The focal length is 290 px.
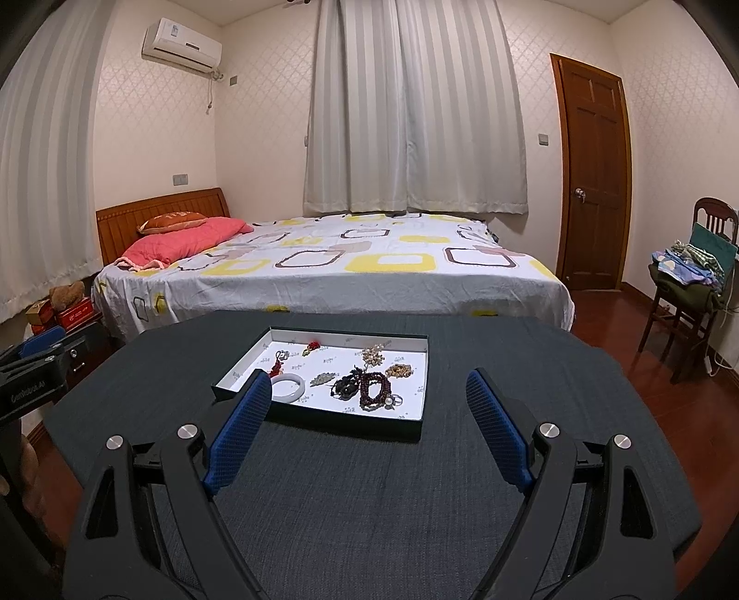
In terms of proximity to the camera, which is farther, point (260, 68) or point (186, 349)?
point (260, 68)

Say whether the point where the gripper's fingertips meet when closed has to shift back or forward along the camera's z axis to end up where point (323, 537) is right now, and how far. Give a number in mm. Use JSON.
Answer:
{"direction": "forward", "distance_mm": 75}

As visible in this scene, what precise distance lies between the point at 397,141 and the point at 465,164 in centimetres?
50.1

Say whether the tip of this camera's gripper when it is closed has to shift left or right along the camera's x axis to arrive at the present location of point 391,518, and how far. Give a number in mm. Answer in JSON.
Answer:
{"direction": "right", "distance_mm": 22}

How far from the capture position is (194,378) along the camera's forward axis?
0.458m

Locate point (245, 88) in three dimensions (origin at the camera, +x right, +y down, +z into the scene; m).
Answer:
(-1.080, -1.808, 1.799)

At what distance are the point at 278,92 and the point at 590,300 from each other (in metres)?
3.076

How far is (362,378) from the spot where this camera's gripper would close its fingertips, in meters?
0.325

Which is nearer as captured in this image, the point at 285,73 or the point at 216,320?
the point at 216,320

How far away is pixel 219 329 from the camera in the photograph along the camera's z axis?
2.175ft

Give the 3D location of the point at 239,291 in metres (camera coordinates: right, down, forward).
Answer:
(-0.402, -0.017, 0.820)

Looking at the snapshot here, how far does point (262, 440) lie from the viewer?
0.330 metres

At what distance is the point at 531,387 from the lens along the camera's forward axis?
392mm

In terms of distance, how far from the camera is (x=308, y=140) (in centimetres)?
190.4

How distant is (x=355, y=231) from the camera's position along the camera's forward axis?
144.2 cm

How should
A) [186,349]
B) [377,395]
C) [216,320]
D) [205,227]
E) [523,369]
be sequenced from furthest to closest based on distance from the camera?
1. [205,227]
2. [216,320]
3. [186,349]
4. [523,369]
5. [377,395]

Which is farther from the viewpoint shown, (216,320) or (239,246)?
(239,246)

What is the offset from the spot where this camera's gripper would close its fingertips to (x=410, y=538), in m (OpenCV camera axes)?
(0.039, 0.200, 0.071)

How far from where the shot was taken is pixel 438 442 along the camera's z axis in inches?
12.60

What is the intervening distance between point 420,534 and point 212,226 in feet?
5.952

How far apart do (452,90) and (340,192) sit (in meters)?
1.155

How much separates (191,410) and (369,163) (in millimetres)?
1900

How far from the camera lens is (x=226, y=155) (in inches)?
81.00

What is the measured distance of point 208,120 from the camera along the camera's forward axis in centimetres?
184.6

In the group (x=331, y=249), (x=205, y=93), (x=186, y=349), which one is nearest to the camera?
(x=186, y=349)

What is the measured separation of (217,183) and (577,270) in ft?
10.623

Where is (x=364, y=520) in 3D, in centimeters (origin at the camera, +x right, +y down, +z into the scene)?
(-0.5, 22.9, 22.5)
